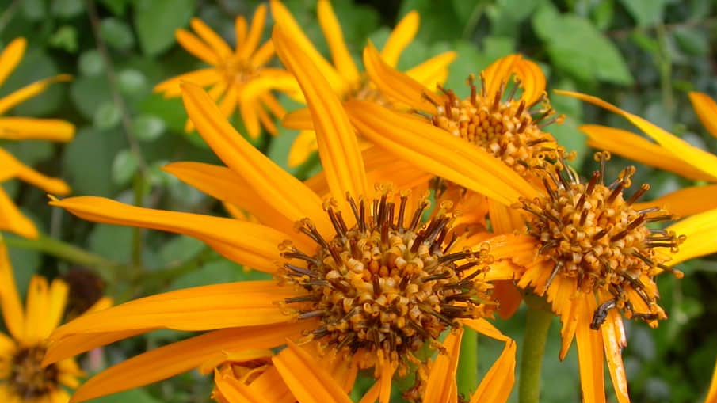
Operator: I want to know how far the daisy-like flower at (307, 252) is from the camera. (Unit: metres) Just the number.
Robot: 0.153
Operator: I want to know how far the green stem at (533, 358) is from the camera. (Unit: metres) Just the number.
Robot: 0.167
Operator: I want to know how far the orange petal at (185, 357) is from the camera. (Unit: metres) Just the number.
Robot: 0.145
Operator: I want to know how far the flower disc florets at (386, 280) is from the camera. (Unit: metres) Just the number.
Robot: 0.150
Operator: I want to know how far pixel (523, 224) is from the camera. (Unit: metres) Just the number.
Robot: 0.160
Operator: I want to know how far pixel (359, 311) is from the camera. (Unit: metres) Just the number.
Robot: 0.148
